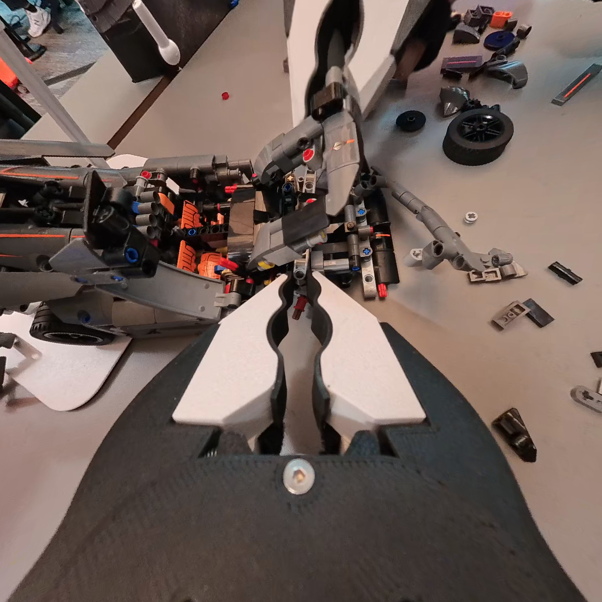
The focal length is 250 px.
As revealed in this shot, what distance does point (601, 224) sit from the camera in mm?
157

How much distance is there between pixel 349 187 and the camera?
0.103m

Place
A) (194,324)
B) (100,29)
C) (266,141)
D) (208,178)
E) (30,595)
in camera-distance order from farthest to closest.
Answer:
(100,29) > (266,141) > (208,178) > (194,324) > (30,595)

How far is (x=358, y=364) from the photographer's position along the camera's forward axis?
7.8 cm

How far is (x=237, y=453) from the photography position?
5.6 cm

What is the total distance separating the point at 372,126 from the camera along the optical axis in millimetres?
225

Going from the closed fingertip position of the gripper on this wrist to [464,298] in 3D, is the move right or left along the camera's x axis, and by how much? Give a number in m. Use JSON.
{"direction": "right", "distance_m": 0.102}

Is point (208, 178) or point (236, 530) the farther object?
point (208, 178)

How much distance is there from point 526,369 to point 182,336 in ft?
0.706

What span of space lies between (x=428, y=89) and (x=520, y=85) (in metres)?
0.069

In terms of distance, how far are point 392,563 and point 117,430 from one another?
63 mm

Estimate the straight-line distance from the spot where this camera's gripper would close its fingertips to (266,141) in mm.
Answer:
170

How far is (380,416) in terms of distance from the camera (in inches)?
2.50

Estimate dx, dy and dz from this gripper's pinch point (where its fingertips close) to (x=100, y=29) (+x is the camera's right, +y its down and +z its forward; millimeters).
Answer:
(-225, -289, 131)

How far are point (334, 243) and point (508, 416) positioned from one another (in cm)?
13.4

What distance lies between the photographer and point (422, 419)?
6.3cm

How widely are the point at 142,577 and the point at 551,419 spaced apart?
0.579 feet

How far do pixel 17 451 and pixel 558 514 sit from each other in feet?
1.061

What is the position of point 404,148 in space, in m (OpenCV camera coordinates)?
(0.086, -0.126, 0.209)

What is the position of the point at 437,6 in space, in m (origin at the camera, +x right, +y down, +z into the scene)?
(0.074, -0.159, 0.137)

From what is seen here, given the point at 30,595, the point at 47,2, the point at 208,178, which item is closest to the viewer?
the point at 30,595

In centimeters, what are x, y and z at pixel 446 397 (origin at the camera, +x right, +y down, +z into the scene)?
(3.9, 2.6, 6.8)

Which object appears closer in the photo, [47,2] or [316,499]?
[316,499]

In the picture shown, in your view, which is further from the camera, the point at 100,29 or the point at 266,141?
the point at 100,29

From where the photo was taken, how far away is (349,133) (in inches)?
4.37

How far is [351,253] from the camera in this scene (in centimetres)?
16.3

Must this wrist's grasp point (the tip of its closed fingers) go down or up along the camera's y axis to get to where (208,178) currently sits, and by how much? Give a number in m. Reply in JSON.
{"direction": "up", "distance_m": 0.071}
